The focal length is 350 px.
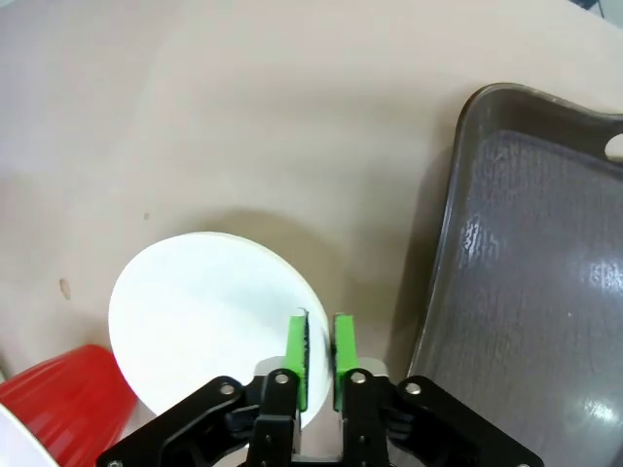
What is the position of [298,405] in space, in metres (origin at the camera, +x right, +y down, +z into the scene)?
(-0.005, 0.045, 0.090)

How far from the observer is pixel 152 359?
168 millimetres

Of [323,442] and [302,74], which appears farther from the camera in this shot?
[323,442]

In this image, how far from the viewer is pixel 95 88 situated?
17.9 cm

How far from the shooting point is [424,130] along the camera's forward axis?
6.62 inches

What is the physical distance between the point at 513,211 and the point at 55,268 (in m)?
0.30

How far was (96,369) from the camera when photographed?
192mm

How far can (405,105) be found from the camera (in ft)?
0.55

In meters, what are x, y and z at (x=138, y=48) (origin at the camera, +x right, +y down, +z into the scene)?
(-0.107, -0.117, 0.172)

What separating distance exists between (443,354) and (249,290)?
11.6cm

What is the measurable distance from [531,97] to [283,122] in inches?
4.92

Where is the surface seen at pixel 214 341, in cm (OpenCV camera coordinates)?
(-5.2, 5.1, 16.9)

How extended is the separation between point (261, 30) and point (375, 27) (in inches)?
2.38

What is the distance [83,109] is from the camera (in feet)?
0.60

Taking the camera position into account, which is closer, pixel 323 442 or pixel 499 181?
pixel 499 181

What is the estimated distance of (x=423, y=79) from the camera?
162 millimetres

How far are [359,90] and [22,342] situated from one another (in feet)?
1.11

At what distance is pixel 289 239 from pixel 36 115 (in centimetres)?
21.0

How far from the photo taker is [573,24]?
0.14 m

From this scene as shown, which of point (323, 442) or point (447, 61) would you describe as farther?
point (323, 442)

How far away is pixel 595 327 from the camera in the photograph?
0.17 meters
